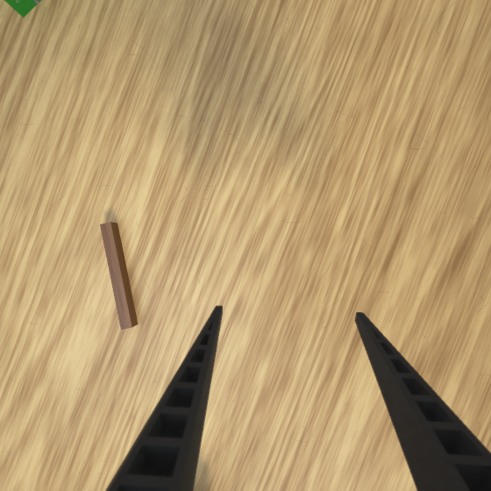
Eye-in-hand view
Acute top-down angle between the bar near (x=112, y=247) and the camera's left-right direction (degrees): 78
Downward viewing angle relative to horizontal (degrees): 84
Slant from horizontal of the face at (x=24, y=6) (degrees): 90
